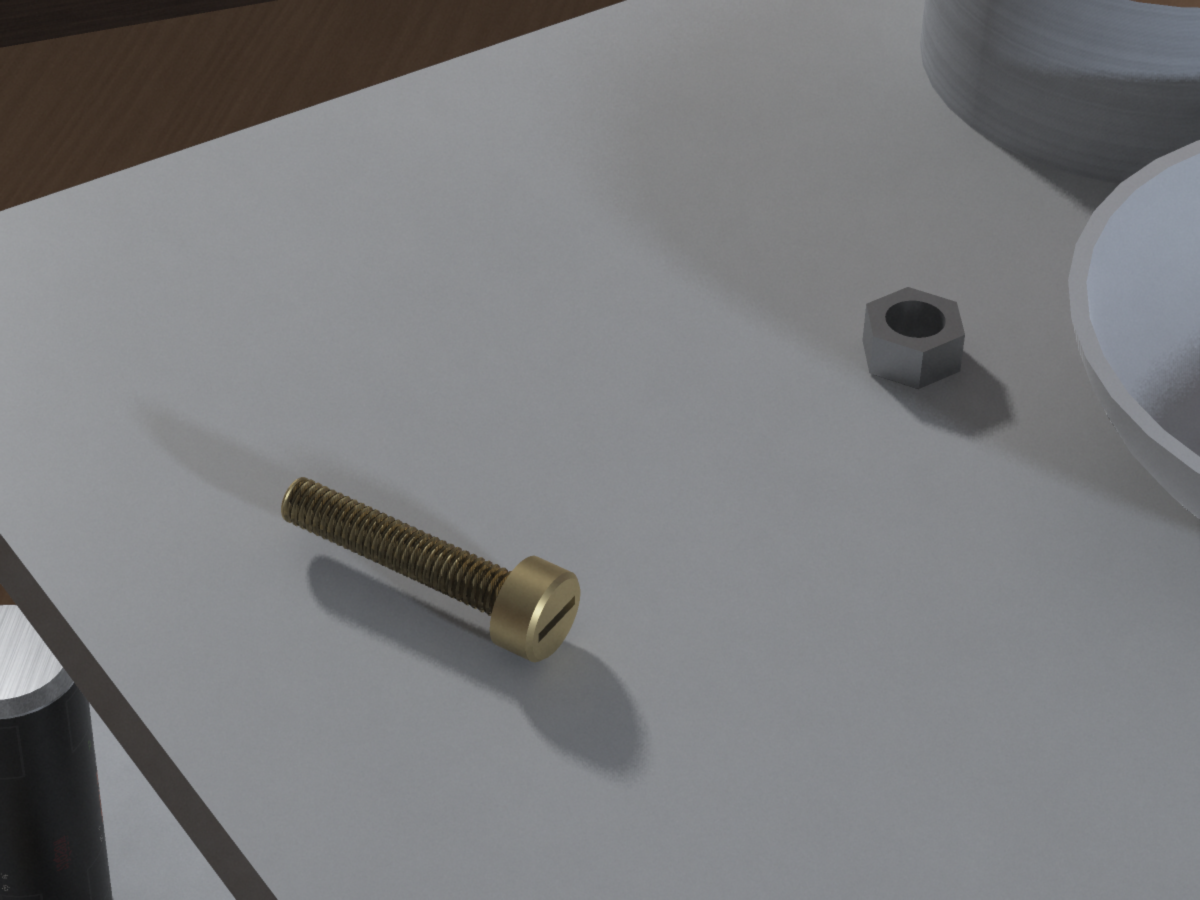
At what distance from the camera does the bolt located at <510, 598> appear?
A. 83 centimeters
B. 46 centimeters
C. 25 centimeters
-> B
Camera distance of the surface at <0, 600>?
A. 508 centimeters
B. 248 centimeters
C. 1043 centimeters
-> B
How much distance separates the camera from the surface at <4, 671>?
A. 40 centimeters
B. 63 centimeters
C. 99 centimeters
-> C
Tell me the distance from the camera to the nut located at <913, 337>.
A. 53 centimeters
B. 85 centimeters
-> A
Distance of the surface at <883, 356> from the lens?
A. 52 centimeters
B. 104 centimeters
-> A
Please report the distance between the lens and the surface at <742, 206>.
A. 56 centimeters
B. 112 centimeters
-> A
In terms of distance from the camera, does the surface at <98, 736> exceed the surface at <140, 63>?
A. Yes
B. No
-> B
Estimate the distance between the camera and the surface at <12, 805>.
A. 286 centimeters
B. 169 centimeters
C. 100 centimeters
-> C
